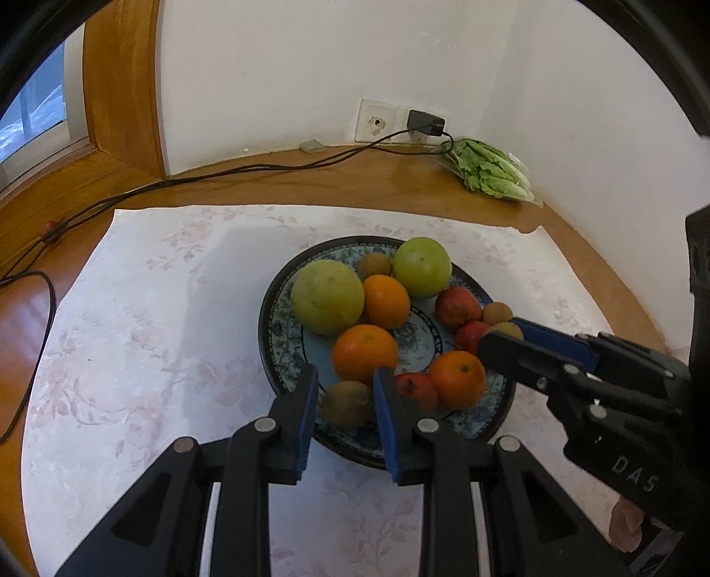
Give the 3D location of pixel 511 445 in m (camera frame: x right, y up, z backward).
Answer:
(0.050, -0.043, -0.062)

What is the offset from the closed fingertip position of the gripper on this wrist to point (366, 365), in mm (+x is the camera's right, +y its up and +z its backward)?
(11, 3, -1)

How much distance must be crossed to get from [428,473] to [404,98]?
0.573m

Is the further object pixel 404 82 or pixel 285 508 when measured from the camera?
pixel 404 82

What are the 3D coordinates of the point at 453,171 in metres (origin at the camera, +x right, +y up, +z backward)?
(0.192, 0.230, -0.413)

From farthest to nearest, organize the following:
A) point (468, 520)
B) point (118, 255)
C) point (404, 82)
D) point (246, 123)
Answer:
point (404, 82)
point (246, 123)
point (118, 255)
point (468, 520)

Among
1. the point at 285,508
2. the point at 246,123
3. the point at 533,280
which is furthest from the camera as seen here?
the point at 246,123

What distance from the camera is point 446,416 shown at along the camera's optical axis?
14.3cm

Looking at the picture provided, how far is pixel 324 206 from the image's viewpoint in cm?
28.3

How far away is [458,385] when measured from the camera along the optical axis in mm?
131

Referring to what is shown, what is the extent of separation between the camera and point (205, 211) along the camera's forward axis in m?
0.246

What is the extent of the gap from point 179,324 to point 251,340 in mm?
53

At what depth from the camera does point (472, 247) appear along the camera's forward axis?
0.277m

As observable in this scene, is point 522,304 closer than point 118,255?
No

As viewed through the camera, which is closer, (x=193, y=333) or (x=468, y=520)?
(x=468, y=520)

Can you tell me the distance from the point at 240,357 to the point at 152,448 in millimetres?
79

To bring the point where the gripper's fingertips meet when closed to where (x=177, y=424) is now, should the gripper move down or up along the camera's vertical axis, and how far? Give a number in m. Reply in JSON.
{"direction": "down", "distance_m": 0.032}

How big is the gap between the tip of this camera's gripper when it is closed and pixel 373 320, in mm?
44

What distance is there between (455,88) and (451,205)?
0.370 metres

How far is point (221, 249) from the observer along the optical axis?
8.31 inches

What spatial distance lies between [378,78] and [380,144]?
13.7 centimetres

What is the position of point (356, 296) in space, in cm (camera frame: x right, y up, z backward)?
(0.7, 0.3, -14.9)

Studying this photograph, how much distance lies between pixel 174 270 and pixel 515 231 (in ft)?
1.366

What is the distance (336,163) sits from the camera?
376 mm

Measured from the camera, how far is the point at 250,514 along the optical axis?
0.045 metres

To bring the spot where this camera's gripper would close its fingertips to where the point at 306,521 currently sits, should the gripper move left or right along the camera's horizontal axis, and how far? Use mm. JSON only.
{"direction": "left", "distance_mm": 18}

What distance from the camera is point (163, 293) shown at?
0.170 meters
